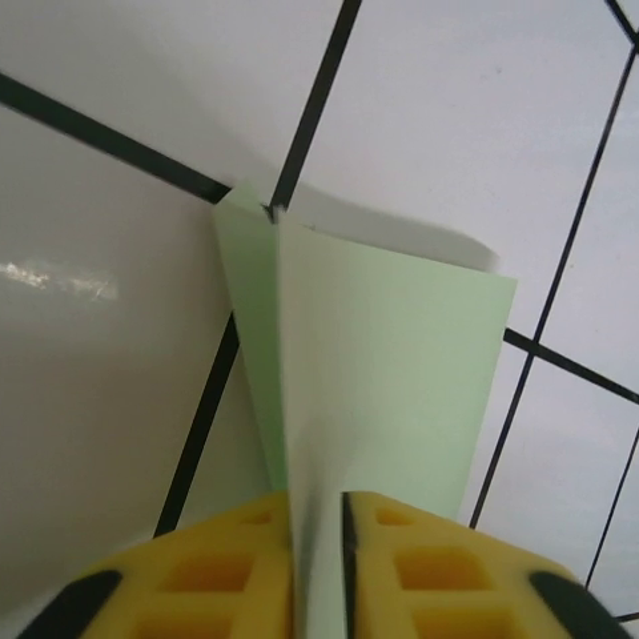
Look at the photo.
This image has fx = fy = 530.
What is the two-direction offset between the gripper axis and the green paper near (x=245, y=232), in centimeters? Left: 1.5 cm and up: 4.5 cm
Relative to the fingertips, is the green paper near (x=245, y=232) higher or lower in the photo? Higher
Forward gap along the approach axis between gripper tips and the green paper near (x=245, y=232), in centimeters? 2.3 cm
